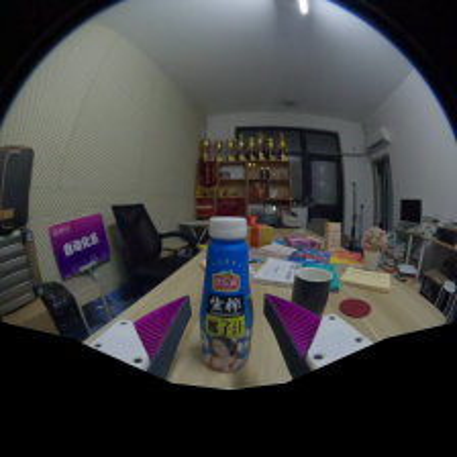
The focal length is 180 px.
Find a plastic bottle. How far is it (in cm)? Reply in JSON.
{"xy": [229, 302], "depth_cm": 17.8}
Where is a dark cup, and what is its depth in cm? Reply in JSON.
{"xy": [311, 288], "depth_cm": 28.6}
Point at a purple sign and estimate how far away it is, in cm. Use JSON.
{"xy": [78, 245], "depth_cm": 94.5}
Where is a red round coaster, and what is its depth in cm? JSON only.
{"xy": [356, 307], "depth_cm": 31.4}
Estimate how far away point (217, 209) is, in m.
3.26
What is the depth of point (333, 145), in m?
3.02
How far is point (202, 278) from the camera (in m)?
0.55
